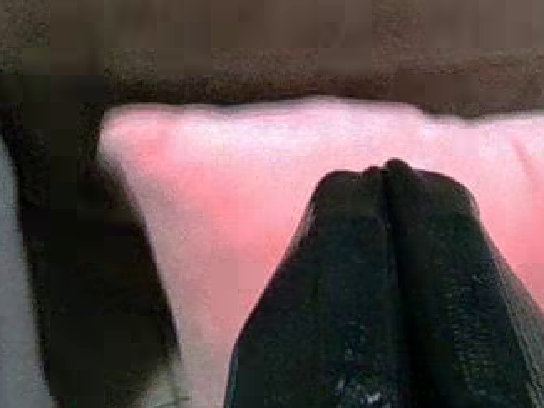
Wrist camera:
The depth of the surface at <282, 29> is 0.288 metres.
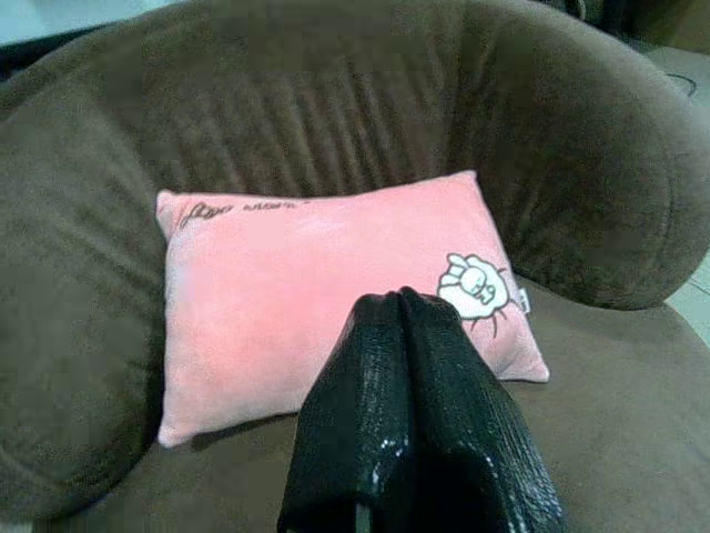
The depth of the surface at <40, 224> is 0.443 metres.
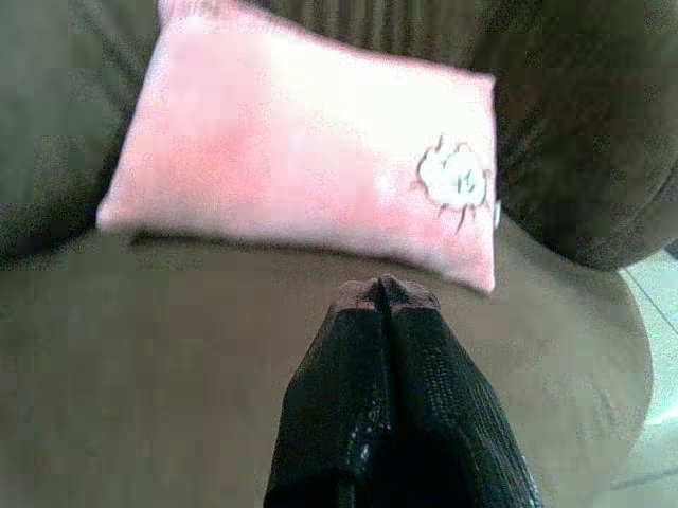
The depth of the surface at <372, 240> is 0.426 metres.
